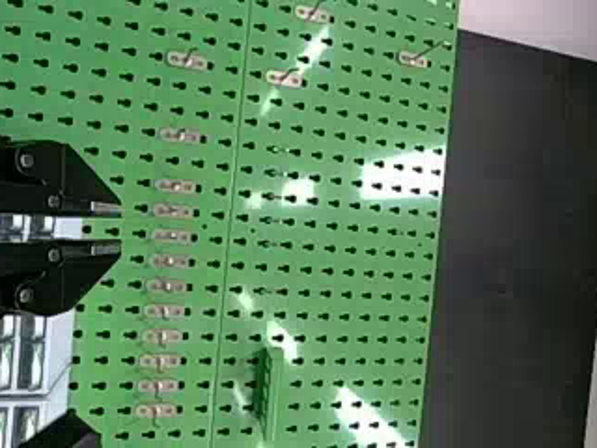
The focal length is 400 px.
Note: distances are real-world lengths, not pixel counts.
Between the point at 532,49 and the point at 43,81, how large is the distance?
1182mm

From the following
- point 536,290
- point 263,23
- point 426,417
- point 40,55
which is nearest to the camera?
point 40,55

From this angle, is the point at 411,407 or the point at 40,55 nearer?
the point at 40,55

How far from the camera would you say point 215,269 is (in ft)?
2.676

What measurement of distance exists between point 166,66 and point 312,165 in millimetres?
354

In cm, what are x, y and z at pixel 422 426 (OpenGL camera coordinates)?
(32.1, -52.5, -104.8)

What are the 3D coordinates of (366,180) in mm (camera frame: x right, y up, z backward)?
(152, 98, -911)

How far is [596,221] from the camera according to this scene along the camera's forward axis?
47.07 inches

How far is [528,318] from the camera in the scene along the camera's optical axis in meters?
1.140

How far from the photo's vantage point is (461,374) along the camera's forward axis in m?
1.079

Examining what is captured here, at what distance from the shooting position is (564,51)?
1.200 meters

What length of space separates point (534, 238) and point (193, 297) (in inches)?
36.63

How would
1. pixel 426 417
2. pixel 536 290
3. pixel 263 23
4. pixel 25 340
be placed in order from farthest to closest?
pixel 536 290, pixel 426 417, pixel 263 23, pixel 25 340

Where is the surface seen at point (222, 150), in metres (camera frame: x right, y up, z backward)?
(-0.155, 0.150, -0.816)

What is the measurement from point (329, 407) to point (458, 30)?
96.9 centimetres

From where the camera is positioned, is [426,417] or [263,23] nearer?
[263,23]

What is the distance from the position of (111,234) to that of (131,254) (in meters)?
0.057

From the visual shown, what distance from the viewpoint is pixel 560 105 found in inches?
44.81

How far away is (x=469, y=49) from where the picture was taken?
1043mm

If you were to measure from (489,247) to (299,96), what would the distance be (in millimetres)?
649

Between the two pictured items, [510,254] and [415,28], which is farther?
[510,254]

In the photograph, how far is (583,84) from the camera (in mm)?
1159

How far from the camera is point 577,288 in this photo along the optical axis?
46.75 inches
